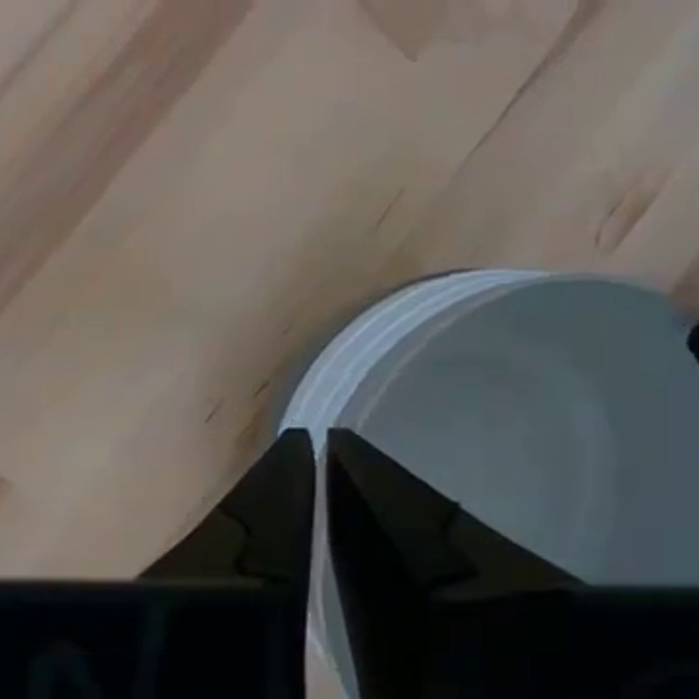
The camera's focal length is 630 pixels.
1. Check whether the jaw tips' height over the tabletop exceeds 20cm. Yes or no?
No
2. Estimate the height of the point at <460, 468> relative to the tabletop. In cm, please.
4
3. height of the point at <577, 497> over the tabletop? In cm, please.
6
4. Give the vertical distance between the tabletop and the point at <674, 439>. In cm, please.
8
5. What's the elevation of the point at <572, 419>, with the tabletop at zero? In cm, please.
5
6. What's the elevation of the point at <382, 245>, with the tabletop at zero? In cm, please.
0
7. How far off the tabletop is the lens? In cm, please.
26
